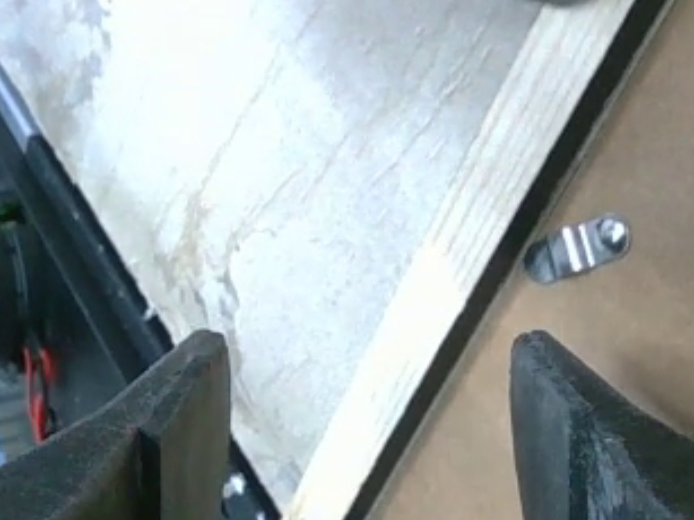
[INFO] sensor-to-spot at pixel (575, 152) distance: 16 cm
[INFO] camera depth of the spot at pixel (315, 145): 24 cm
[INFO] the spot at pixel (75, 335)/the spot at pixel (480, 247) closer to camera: The spot at pixel (480, 247)
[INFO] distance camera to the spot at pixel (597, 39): 15 cm
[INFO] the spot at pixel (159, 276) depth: 31 cm
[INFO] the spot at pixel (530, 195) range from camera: 16 cm
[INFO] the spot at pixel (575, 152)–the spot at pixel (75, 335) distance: 23 cm
